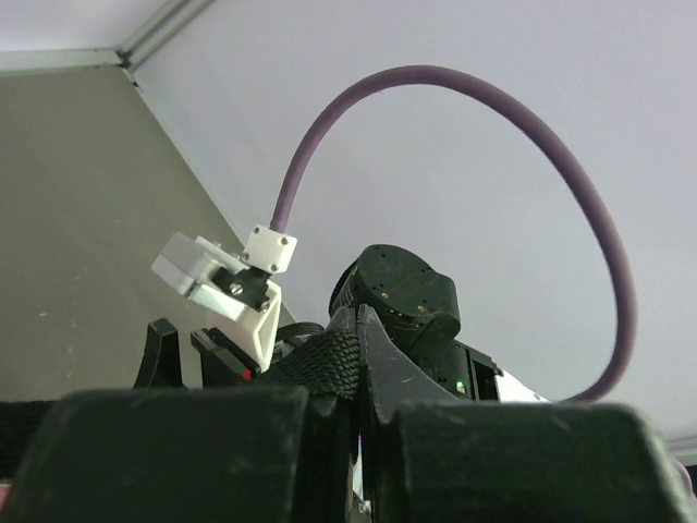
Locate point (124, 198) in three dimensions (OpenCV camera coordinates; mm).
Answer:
(-286, -79, 527)

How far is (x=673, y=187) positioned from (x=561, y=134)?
0.552 feet

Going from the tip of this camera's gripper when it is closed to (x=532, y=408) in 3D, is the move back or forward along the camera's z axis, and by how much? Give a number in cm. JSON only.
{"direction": "back", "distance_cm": 11.6}

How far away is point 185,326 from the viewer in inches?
21.04

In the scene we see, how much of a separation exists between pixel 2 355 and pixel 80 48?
424mm

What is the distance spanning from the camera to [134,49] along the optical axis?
2.099ft

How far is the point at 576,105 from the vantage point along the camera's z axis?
55.2cm

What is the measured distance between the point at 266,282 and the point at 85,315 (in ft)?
1.095

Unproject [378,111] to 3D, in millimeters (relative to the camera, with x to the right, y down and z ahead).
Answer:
(35, -219, 617)

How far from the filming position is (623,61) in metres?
0.518

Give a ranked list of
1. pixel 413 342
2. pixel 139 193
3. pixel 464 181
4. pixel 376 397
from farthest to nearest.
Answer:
pixel 464 181 → pixel 139 193 → pixel 413 342 → pixel 376 397

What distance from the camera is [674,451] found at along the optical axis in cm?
74.2

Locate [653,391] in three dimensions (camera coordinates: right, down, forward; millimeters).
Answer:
(514, 222, 721)

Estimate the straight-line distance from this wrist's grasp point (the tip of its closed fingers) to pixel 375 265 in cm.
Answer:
10.9

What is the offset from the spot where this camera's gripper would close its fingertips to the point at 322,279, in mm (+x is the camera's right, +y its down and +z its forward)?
(-57, 12, 623)

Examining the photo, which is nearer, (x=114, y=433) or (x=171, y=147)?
(x=114, y=433)

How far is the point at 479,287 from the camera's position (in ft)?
2.320

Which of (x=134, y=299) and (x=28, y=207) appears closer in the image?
(x=28, y=207)

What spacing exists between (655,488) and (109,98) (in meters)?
0.683

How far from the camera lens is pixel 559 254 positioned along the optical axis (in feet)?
2.130

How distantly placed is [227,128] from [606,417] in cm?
72.4

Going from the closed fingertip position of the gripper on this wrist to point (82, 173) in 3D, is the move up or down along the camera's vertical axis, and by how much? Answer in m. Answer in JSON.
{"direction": "up", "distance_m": 0.121}

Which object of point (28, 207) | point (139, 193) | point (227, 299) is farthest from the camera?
point (139, 193)

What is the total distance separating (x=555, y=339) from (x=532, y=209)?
241 millimetres

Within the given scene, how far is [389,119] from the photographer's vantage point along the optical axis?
619 millimetres

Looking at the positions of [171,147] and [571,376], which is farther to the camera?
[571,376]

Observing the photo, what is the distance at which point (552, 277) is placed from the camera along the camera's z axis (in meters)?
0.669
